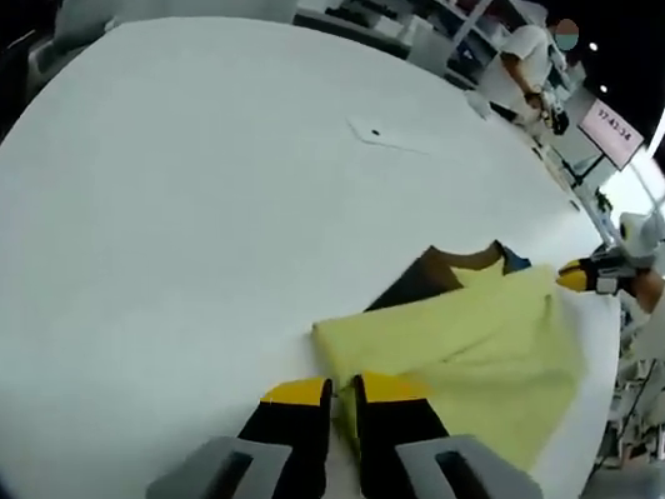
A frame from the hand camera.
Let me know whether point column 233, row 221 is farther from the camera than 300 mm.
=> No
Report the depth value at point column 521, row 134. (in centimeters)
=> I'd say 113.0 cm.
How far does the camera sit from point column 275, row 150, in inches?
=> Close to 8.4 in.
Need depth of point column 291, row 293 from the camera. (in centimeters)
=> Maybe 15.0 cm.
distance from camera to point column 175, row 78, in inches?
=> About 9.1 in from the camera.
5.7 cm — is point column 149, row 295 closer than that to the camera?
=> No
